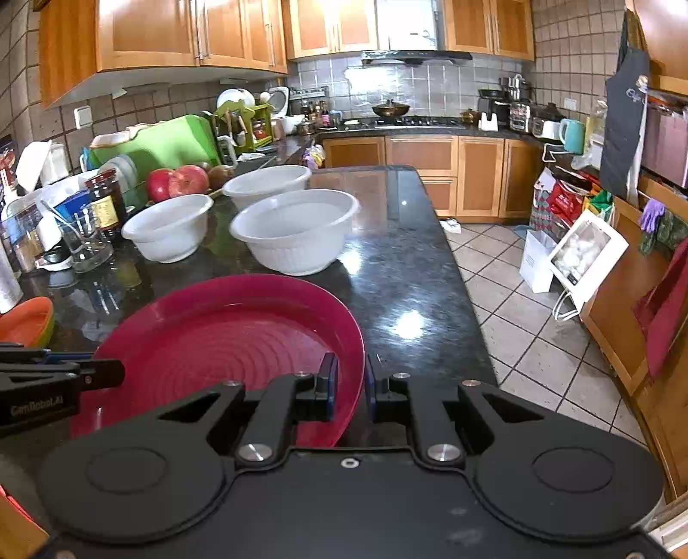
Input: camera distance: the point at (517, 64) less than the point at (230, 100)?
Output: No.
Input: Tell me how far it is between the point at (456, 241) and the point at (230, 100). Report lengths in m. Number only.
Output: 1.97
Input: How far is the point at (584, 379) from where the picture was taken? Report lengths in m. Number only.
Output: 1.23
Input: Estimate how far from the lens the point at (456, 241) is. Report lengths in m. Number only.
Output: 2.49
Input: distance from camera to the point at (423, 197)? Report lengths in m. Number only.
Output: 0.48
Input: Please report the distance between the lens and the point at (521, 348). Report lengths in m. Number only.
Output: 1.48
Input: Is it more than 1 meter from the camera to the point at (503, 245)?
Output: Yes.
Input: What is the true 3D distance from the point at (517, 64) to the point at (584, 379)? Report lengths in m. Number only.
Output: 2.83
